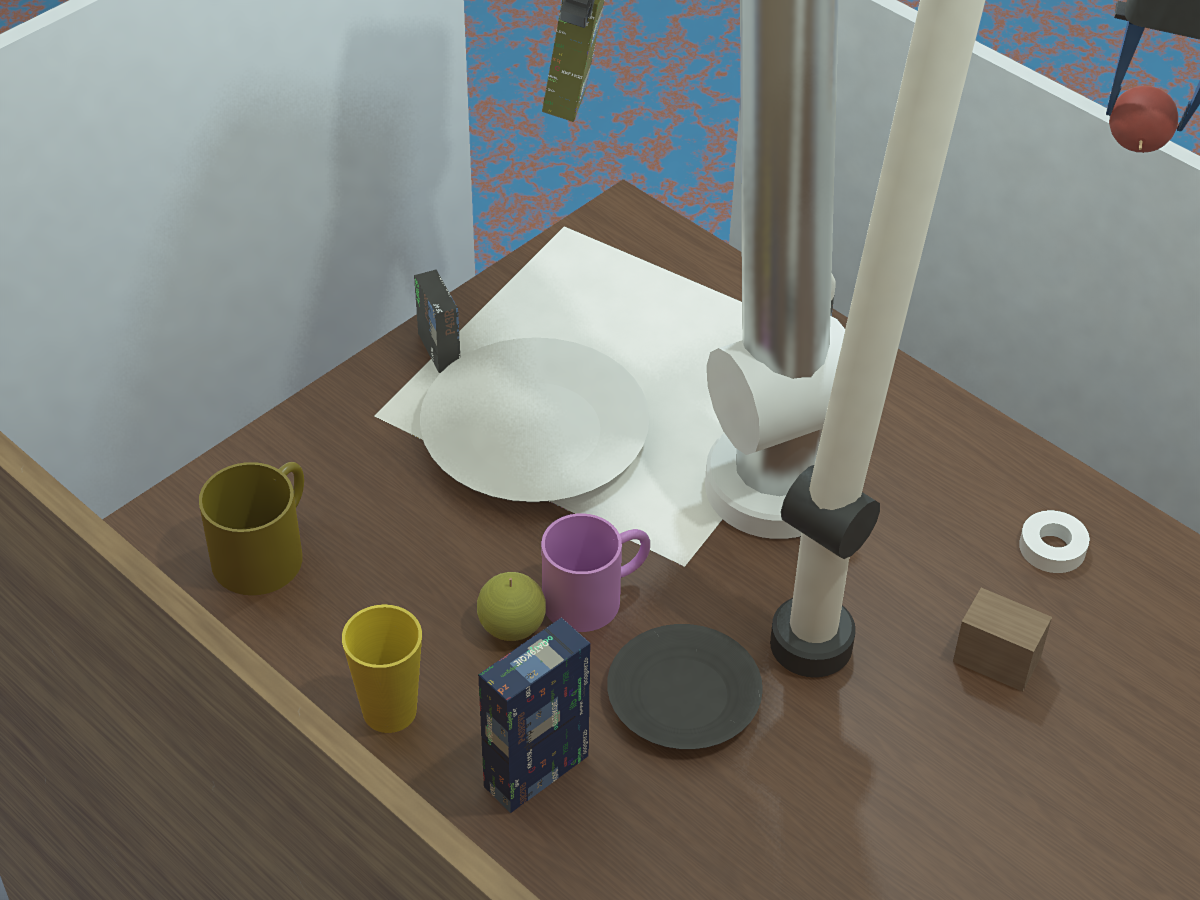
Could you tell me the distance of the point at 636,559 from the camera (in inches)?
77.44

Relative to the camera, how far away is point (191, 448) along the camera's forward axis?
2540mm

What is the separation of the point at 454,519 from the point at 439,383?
0.573 feet

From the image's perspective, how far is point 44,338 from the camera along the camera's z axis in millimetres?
2249

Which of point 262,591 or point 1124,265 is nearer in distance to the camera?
point 262,591

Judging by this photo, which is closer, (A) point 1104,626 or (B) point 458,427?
(A) point 1104,626

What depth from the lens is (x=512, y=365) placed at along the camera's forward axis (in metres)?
2.178

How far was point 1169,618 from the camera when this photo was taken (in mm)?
1966

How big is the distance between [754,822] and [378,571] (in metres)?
0.455

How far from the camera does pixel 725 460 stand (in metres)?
2.054

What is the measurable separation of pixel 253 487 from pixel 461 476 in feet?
0.689

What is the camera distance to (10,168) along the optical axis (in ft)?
6.841

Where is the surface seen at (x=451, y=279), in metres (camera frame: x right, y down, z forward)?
(-0.202, -0.232, 2.763)

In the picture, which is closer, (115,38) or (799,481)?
(799,481)

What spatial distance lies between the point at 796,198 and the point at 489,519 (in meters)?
0.480

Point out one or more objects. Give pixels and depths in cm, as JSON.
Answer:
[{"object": "plate", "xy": [684, 686], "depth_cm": 189.7}]

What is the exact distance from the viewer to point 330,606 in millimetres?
1963

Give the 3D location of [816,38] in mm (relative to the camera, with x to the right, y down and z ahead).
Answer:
(180, -343, 1693)
